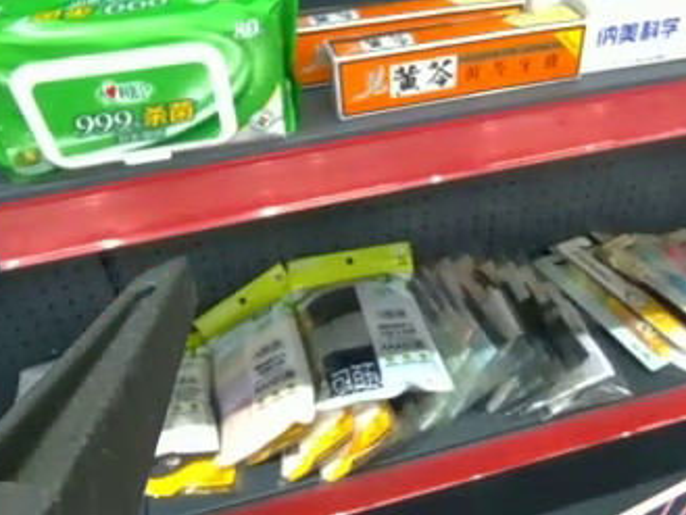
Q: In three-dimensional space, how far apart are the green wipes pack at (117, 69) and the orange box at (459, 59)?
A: 219 mm
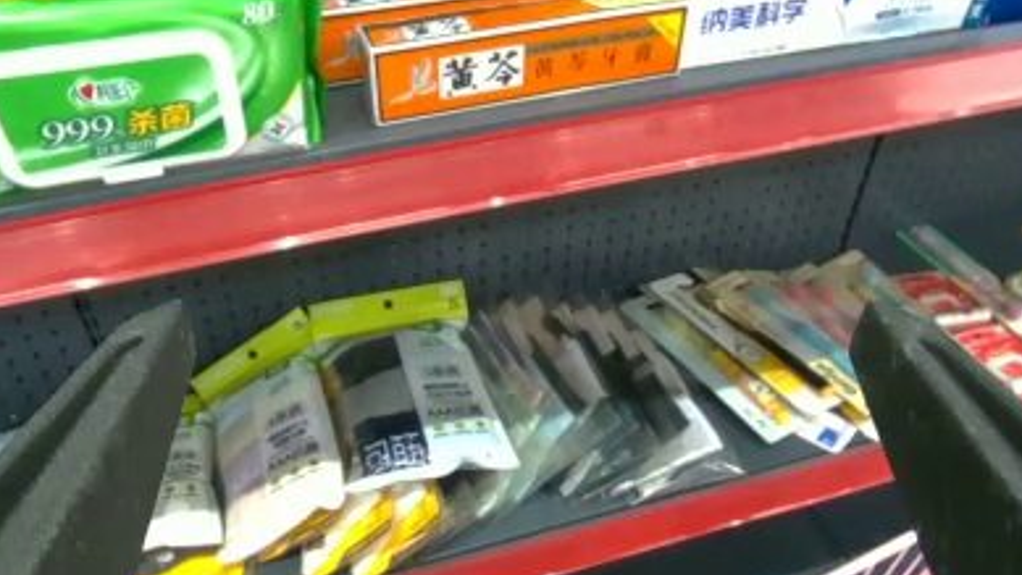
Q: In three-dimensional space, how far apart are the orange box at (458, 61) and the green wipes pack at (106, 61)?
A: 177 mm
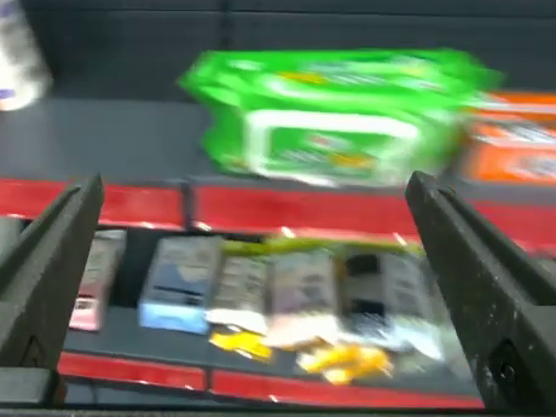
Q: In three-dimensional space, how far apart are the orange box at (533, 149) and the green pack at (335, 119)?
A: 172 mm
